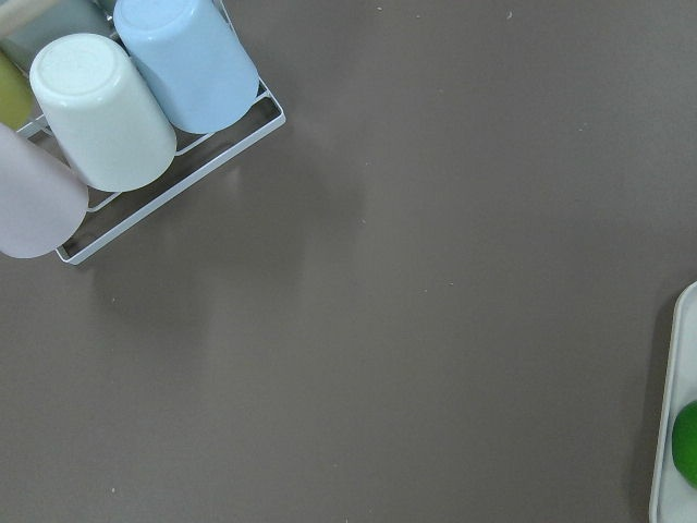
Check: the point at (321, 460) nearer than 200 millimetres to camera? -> no
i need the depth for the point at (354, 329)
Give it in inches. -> Estimated at 16.5 inches.
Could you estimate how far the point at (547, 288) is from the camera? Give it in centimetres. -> Around 41.9 centimetres.
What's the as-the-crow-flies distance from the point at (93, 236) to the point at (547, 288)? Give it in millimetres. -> Around 390 millimetres, point to point.
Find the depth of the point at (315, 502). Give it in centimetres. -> The camera is 39.9 centimetres from the point at (315, 502).
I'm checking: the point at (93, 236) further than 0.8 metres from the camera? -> no
